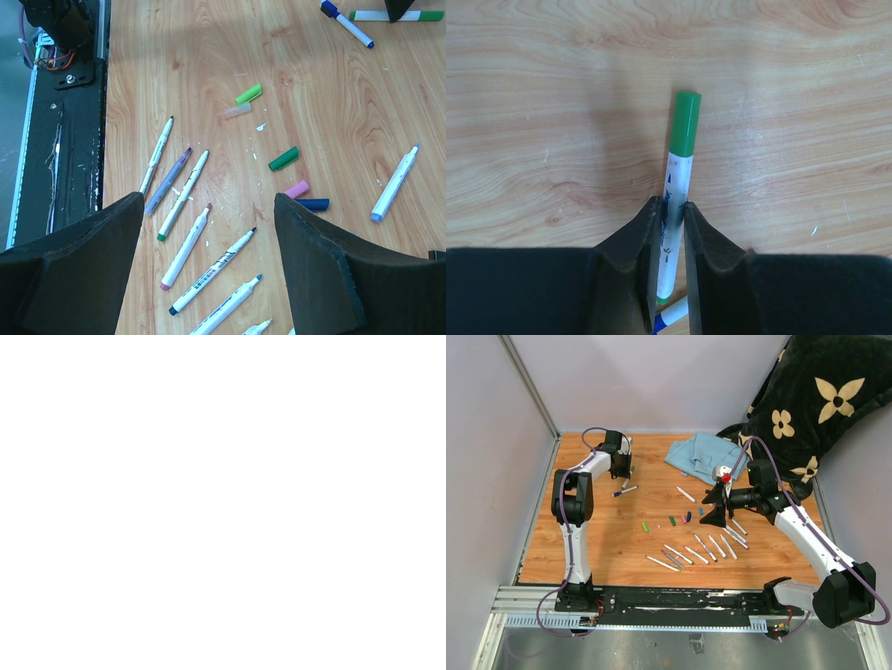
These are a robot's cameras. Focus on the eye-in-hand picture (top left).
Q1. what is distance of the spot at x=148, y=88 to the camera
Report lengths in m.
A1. 0.434 m

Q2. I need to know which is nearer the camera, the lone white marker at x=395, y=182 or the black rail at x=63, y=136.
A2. the lone white marker

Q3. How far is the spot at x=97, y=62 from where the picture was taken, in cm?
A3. 46.4 cm

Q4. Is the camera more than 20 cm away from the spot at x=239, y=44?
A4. yes

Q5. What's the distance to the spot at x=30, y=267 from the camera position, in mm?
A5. 61 mm

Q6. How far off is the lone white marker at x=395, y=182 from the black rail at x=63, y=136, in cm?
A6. 45.8 cm

